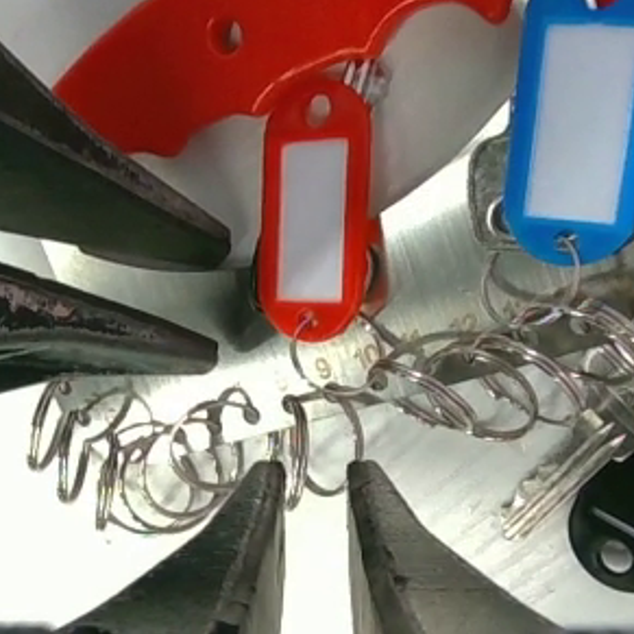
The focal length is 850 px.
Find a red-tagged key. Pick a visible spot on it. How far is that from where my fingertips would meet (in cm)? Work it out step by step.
Where the fingertips would meet: pixel (316, 476), depth ≈ 14.9 cm
Red-tagged key: pixel (314, 240), depth ≈ 15.5 cm
Forward = object depth - fingertip depth = 15.5 - 14.9 = 0.6 cm
Right of the fingertips ≈ 0.0 cm
Down from the fingertips ≈ -4.2 cm
Total distance = √(forward² + right² + down²) = √(0.6² + 0.0² + (-4.2)²) = 4.2 cm
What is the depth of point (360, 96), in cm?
15.0
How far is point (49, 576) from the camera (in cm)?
21.8
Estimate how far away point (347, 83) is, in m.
0.15
